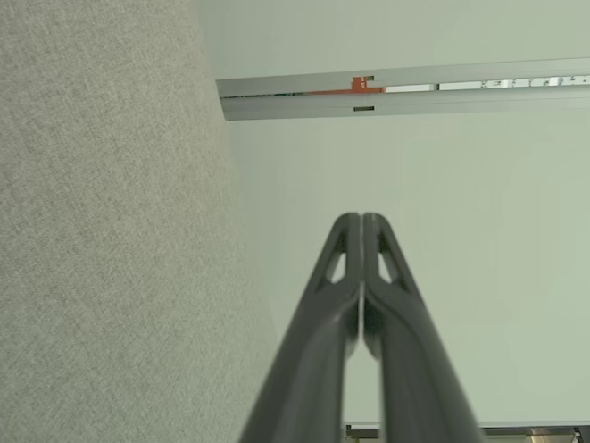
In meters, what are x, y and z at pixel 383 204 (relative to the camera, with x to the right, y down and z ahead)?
(0.172, -0.035, 0.821)

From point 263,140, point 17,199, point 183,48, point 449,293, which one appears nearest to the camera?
point 17,199

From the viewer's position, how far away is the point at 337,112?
2.413 ft

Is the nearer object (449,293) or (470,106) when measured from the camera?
(470,106)

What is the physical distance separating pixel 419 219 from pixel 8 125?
0.75 metres

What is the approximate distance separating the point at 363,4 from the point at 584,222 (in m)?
0.59

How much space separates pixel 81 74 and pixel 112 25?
0.04 meters

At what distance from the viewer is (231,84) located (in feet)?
2.42

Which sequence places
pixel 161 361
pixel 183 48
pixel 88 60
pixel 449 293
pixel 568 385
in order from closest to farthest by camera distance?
1. pixel 88 60
2. pixel 161 361
3. pixel 183 48
4. pixel 449 293
5. pixel 568 385

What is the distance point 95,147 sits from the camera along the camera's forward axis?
0.748ft

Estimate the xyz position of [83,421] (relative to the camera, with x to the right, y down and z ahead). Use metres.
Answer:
(-0.099, 0.094, 0.220)

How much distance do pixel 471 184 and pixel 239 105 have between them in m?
0.44

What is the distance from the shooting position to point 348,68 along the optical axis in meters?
0.69

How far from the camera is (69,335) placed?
21.2 centimetres

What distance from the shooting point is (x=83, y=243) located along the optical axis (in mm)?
220

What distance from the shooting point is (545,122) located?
2.265 feet

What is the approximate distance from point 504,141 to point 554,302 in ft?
1.42

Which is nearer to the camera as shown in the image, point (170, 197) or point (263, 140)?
point (170, 197)

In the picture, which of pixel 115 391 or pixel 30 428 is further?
pixel 115 391

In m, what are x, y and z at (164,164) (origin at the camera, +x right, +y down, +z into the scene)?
(-0.083, -0.038, 0.294)

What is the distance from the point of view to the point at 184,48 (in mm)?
334

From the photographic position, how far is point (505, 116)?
693mm

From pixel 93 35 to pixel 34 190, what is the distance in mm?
90
